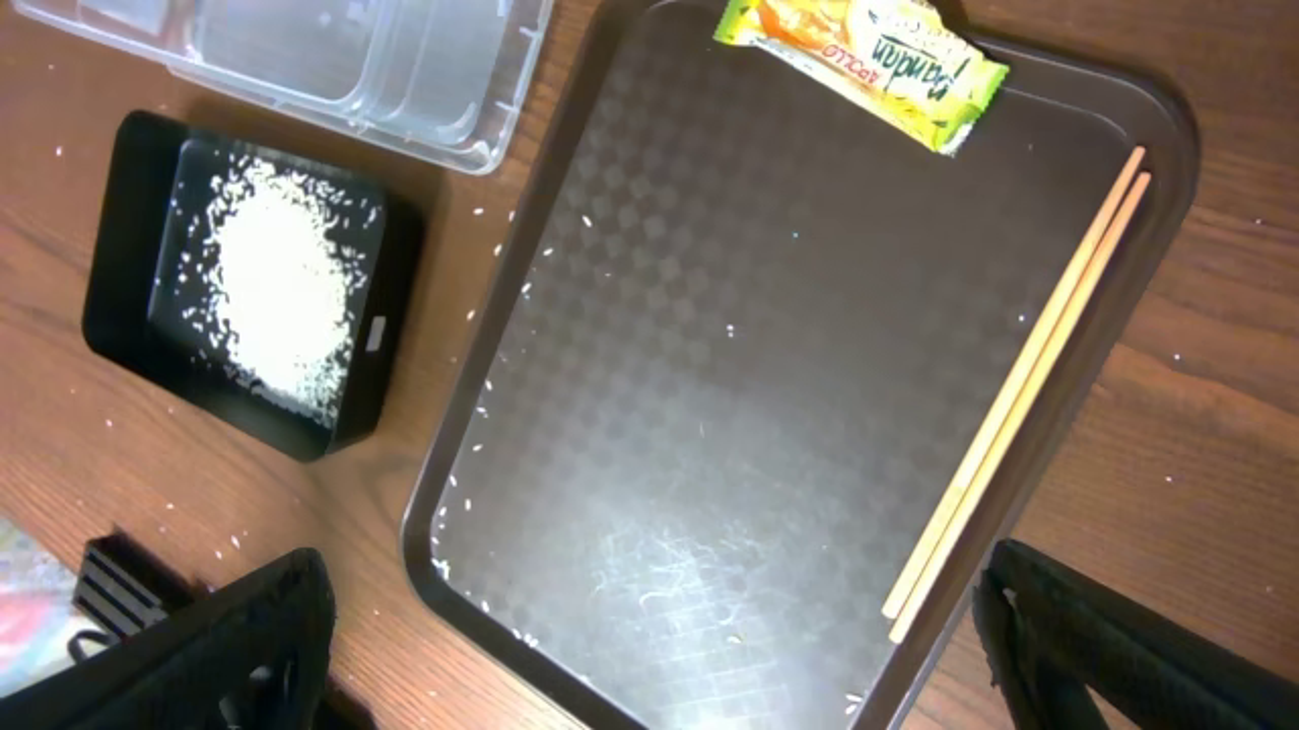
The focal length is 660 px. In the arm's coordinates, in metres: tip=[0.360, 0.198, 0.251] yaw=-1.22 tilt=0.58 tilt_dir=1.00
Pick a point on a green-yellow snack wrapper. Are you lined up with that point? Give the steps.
Green-yellow snack wrapper: pixel (873, 47)
Going straight down, the gripper lands at: (832, 441)
Gap right in the picture ≈ 0.021 m
Gap up in the picture ≈ 0.189 m
Picture right, in the arm's axes = (cos(yaw), sin(yaw)) = (cos(-1.22), sin(-1.22)) = (0.344, -0.939)
Picture up, in the arm's axes = (-sin(yaw), cos(yaw)) = (0.939, 0.344)
Move = gap right × picture right + gap up × picture up = 0.021 × (0.344, -0.939) + 0.189 × (0.939, 0.344) = (0.185, 0.045) m
Target = tip + move = (0.360, 0.198) + (0.185, 0.045) = (0.545, 0.243) m
Distance to move = √(0.185² + 0.045²) = 0.190 m
Lined up (within 0.02 m)? 0.190 ≥ 0.02, so no
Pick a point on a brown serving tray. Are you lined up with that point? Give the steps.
Brown serving tray: pixel (778, 276)
Going straight down, the gripper lands at: (832, 441)
Gap right in the picture ≈ -0.028 m
Gap up in the picture ≈ 0.085 m
Picture right, in the arm's axes = (cos(yaw), sin(yaw)) = (cos(-1.22), sin(-1.22)) = (0.344, -0.939)
Picture up, in the arm's axes = (-sin(yaw), cos(yaw)) = (0.939, 0.344)
Move = gap right × picture right + gap up × picture up = -0.028 × (0.344, -0.939) + 0.085 × (0.939, 0.344) = (0.070, 0.056) m
Target = tip + move = (0.360, 0.198) + (0.070, 0.056) = (0.430, 0.254) m
Distance to move = √(0.070² + 0.056²) = 0.090 m
Lined up (within 0.02 m)? 0.090 ≥ 0.02, so no
